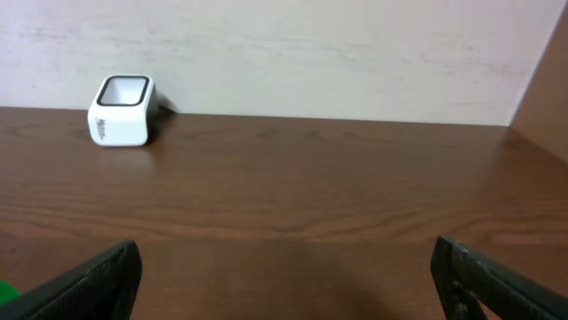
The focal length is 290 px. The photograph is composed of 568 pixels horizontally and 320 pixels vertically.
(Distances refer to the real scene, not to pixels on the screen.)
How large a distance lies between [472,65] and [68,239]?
27.83 inches

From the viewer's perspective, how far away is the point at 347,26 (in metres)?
0.52

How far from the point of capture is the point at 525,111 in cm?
59.3

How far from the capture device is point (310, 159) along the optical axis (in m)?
0.47

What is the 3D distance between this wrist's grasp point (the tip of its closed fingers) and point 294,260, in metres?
0.21

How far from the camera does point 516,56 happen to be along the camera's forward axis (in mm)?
553

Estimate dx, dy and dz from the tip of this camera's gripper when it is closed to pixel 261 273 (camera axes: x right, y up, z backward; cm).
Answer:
(-1.9, -7.7, -18.7)

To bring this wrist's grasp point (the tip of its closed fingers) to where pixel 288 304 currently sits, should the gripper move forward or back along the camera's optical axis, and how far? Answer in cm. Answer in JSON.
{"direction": "forward", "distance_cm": 16.2}

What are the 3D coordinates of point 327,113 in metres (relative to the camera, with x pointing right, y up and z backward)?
(0.097, 0.095, -0.604)

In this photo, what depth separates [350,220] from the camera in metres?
0.35

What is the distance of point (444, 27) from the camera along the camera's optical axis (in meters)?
0.52

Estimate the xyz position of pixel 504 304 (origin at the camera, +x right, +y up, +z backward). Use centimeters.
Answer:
(4.8, -3.2, -6.2)

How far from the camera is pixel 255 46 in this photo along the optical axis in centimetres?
53.2

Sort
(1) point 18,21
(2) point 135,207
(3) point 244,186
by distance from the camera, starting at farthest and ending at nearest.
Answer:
(1) point 18,21 > (3) point 244,186 > (2) point 135,207

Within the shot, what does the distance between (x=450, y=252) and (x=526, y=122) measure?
0.69 meters

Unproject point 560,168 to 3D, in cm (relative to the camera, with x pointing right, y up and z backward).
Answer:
(48.2, -1.7, -49.3)

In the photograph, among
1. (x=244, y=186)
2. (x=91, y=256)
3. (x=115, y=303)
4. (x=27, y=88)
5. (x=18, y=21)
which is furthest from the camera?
(x=27, y=88)

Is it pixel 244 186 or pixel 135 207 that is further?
pixel 244 186

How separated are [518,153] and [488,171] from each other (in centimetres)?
12.4

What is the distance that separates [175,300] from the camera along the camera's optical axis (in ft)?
0.83

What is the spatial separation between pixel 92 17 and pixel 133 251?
0.57m

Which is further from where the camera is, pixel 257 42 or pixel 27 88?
pixel 27 88

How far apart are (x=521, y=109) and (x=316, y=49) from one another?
0.46 m

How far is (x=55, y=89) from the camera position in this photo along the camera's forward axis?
56.5 cm

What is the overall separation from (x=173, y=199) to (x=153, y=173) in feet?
0.23

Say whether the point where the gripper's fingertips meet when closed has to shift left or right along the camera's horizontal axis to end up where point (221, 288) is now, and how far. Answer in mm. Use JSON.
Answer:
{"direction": "left", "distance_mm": 55}

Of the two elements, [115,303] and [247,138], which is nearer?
[115,303]
